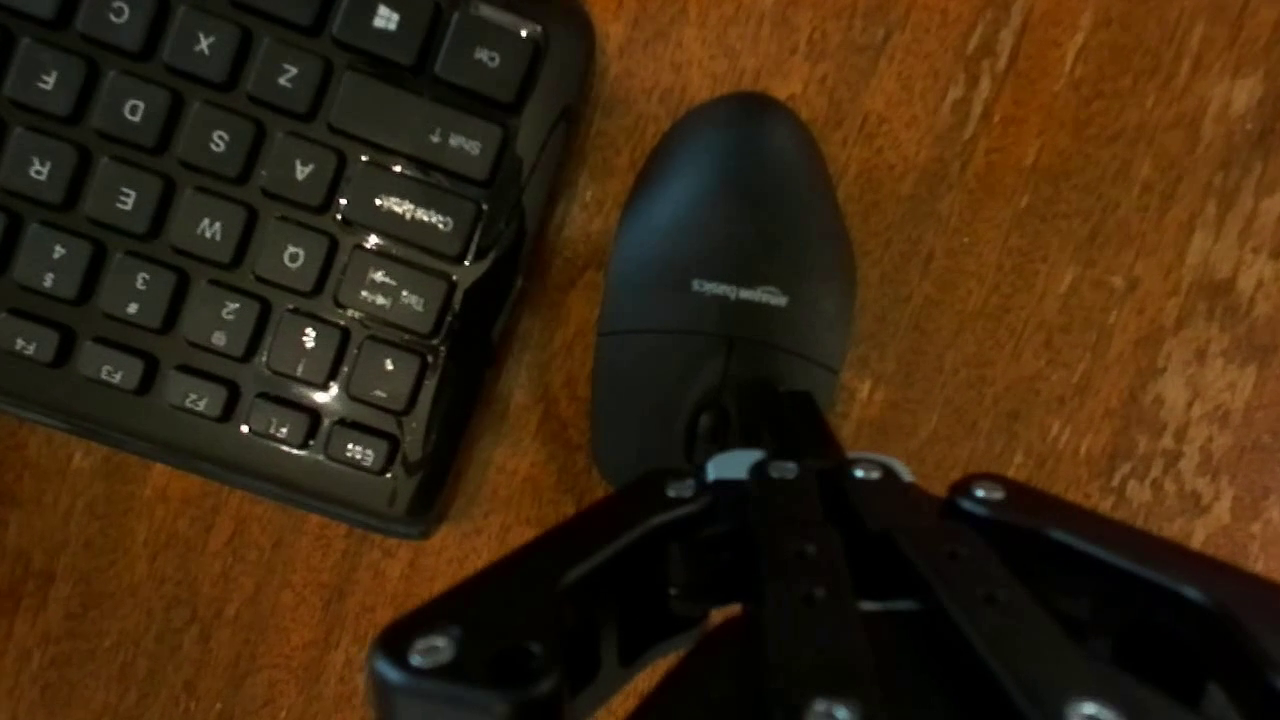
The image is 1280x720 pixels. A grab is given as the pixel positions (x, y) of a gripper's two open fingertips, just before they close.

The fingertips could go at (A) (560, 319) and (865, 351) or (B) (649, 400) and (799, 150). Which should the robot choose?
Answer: A

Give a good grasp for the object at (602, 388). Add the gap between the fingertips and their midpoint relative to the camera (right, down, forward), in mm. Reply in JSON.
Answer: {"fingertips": [[558, 272], [880, 300]], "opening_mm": 83, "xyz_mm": [20, -19, 186]}

